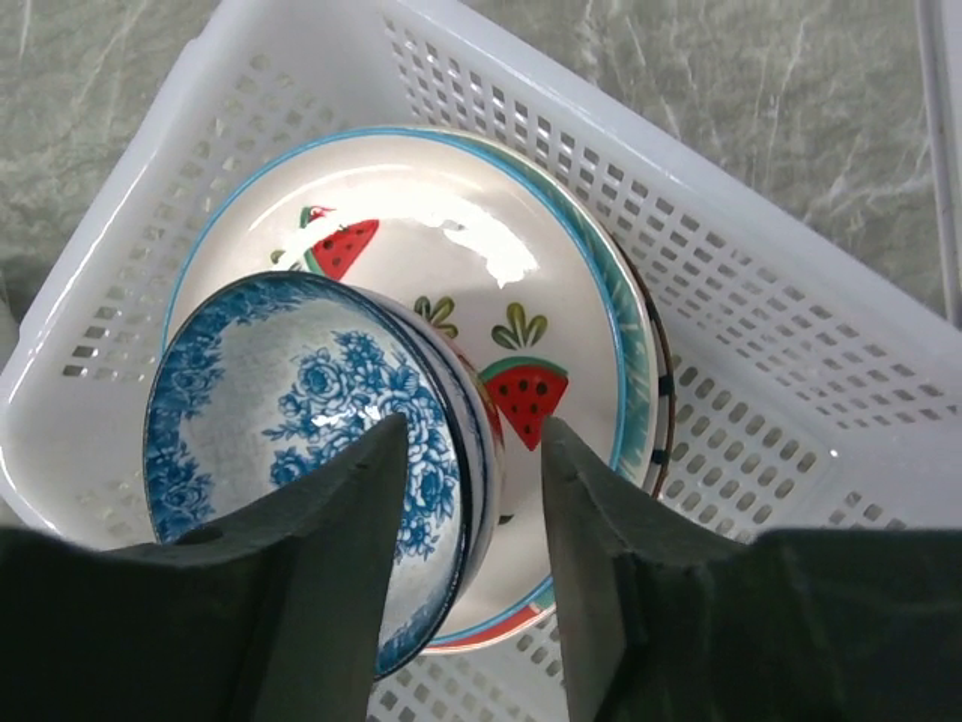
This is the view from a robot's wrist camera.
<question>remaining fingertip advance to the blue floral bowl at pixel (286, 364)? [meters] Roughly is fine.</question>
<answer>The along-axis distance from the fingertips to the blue floral bowl at pixel (286, 364) works out to 0.05 m.</answer>
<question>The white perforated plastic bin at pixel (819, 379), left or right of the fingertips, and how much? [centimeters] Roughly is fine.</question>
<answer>The horizontal offset in the image from the tool tip to the white perforated plastic bin at pixel (819, 379) is 14 cm right.</answer>
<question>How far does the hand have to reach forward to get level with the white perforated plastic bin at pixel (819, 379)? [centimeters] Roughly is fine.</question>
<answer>Counting only the direction the gripper points, the white perforated plastic bin at pixel (819, 379) is ahead of the jaw tips by 6 cm.</answer>
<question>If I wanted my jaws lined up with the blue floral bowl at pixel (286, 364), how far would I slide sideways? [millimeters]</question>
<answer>Seen from the wrist camera, the blue floral bowl at pixel (286, 364) is offset from the fingertips by 66 mm left.</answer>
